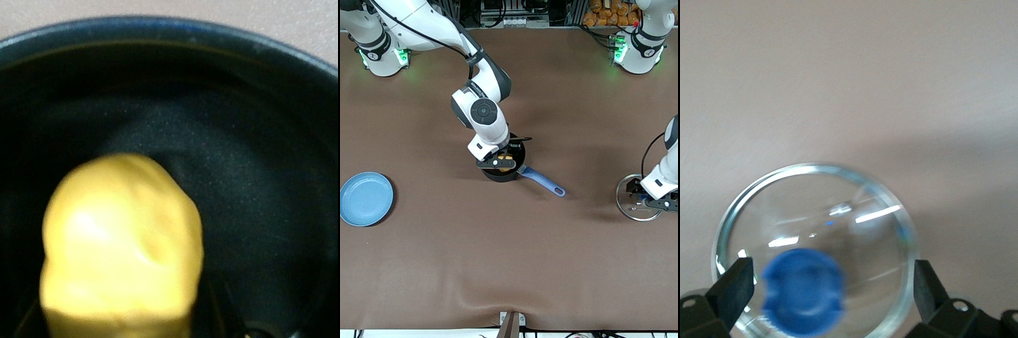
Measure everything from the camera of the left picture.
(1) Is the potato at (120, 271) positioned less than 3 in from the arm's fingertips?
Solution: Yes
